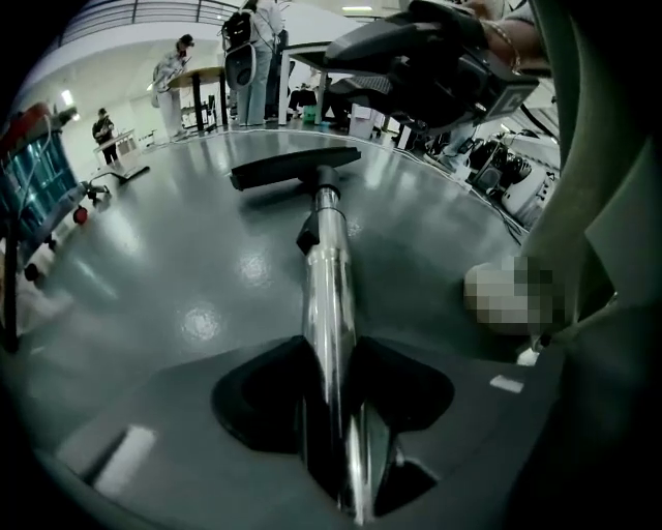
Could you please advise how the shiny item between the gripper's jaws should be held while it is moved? Grip it firmly so it doesn't slip or twist.
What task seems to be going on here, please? Apparently vacuuming the floor.
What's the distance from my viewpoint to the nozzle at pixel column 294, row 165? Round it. 0.22m.
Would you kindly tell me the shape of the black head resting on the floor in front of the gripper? Long, narrow and flat.
